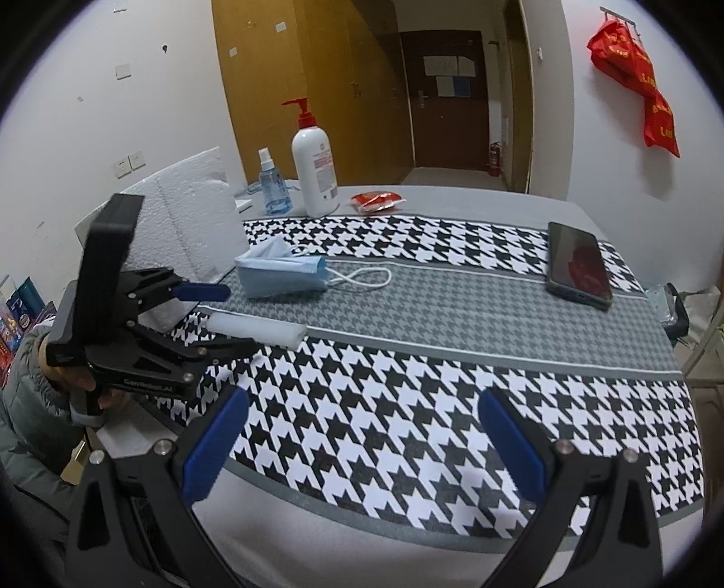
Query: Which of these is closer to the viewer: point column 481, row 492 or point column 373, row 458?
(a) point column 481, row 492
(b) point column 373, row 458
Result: (a) point column 481, row 492
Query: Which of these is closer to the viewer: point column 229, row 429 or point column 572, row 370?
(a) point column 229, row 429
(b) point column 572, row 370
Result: (a) point column 229, row 429
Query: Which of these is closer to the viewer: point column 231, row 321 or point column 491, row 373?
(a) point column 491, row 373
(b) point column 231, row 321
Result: (a) point column 491, row 373
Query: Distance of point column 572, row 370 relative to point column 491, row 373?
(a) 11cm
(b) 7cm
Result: (b) 7cm
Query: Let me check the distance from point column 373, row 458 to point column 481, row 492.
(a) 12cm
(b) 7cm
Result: (b) 7cm
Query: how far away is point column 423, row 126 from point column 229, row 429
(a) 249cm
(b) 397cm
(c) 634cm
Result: (b) 397cm
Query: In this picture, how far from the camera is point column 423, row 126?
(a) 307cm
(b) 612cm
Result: (a) 307cm
